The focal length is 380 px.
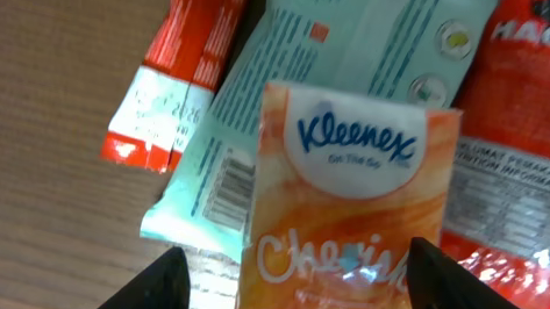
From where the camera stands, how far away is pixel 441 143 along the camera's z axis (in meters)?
0.094

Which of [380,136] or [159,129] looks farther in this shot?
[159,129]

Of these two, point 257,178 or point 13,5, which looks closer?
point 257,178

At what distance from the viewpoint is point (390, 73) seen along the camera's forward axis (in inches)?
4.60

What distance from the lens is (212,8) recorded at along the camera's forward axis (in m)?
0.131

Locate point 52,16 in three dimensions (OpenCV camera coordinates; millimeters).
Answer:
(-85, -53, 144)

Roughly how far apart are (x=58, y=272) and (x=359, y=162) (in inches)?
4.94

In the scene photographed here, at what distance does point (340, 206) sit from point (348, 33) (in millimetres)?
55

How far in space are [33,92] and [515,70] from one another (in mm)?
170

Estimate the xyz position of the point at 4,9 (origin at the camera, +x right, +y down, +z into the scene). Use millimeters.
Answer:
(-104, -56, 145)

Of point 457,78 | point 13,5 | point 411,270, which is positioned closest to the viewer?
point 411,270

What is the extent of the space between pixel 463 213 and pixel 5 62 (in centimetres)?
17.3

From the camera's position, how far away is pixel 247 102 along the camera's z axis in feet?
0.389

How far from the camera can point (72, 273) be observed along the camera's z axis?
0.486 ft

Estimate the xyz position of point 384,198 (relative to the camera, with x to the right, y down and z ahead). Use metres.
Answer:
(0.027, 0.011, 0.092)

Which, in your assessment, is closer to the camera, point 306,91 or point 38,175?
point 306,91

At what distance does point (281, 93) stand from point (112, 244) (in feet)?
0.318

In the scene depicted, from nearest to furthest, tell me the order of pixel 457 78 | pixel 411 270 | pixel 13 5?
pixel 411 270 → pixel 457 78 → pixel 13 5

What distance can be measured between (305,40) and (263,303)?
7.6 cm

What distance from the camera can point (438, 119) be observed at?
94 millimetres

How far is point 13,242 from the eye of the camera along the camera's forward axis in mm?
148

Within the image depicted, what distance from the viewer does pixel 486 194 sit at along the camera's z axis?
11.4 cm

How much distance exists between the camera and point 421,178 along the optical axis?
92 mm
